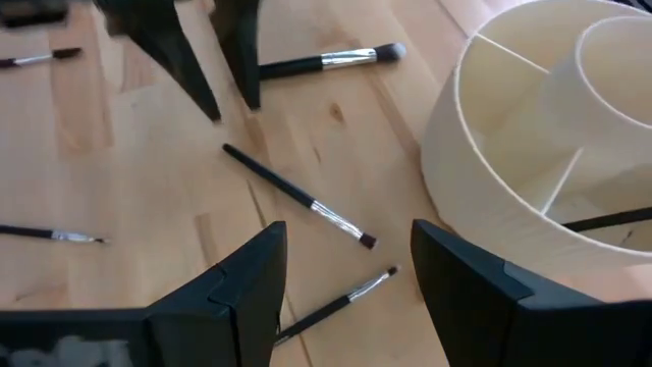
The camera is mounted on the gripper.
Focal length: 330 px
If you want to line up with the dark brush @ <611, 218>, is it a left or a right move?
right
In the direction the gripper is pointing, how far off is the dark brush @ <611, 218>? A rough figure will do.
roughly 57mm
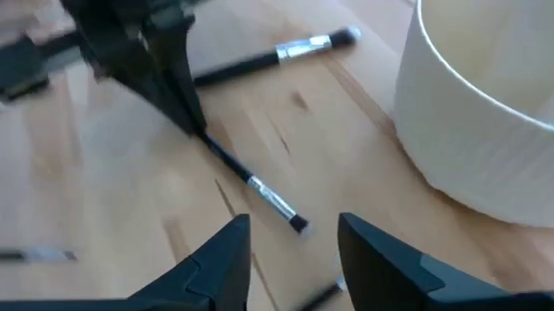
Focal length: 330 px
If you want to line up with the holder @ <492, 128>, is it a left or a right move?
right
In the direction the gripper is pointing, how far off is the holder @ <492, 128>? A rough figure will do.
roughly 31mm
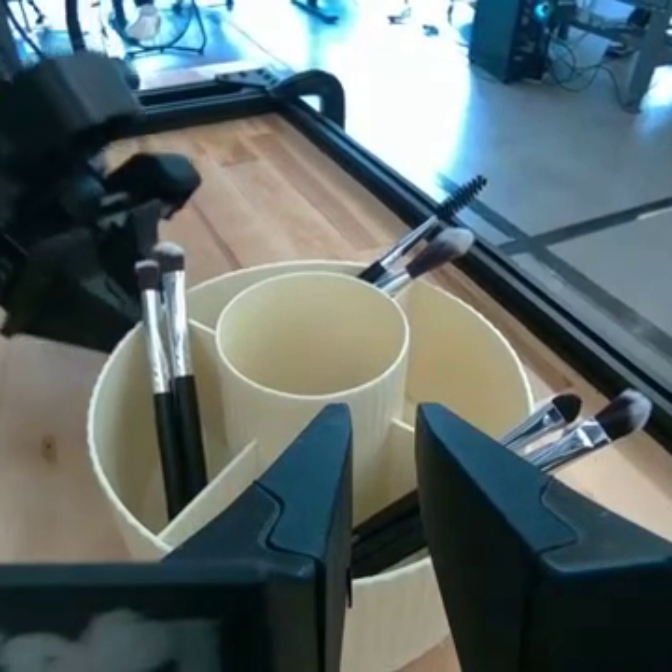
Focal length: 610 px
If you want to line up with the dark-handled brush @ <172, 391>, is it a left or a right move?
left
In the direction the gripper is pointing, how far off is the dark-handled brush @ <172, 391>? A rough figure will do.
roughly 107mm
